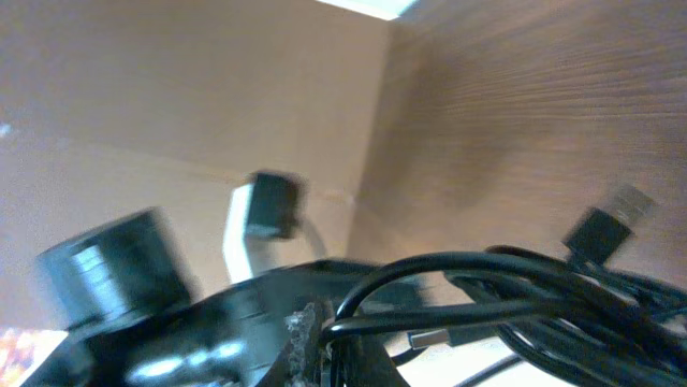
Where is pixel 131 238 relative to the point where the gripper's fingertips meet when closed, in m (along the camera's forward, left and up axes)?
(0.114, 0.126, 0.007)

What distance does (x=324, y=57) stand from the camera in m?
0.76

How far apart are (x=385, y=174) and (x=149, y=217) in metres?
0.51

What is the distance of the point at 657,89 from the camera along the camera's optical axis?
224 mm

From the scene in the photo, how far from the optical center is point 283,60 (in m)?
0.75

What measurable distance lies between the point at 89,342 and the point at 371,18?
763mm

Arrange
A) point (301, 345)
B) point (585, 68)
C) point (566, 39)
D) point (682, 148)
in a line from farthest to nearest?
point (566, 39)
point (585, 68)
point (682, 148)
point (301, 345)

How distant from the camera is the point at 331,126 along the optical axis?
0.79 m

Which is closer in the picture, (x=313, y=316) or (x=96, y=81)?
(x=313, y=316)

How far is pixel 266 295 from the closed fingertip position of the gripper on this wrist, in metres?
0.09

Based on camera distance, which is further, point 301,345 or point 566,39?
point 566,39

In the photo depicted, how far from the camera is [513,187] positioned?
1.104ft

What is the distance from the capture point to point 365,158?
822 mm

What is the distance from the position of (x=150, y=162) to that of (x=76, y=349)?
1.946 feet

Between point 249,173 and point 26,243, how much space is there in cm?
47.1

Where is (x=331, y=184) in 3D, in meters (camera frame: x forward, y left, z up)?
(0.815, 0.022, 0.019)

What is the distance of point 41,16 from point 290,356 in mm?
886

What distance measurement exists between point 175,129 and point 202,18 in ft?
0.76

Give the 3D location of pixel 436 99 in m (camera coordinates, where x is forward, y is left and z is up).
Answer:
(0.528, -0.145, 0.141)

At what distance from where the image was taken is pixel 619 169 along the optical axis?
0.783 ft

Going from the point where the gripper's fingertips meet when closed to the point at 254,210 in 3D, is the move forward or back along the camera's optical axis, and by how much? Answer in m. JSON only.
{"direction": "forward", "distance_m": 0.128}

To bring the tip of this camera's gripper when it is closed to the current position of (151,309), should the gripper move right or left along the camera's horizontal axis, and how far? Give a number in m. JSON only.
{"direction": "left", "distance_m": 0.113}

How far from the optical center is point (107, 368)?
0.690 ft

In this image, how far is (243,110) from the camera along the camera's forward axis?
2.451 feet

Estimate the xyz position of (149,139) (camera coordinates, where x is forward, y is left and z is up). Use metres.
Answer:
(0.720, 0.397, 0.111)

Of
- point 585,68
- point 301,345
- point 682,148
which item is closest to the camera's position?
point 301,345
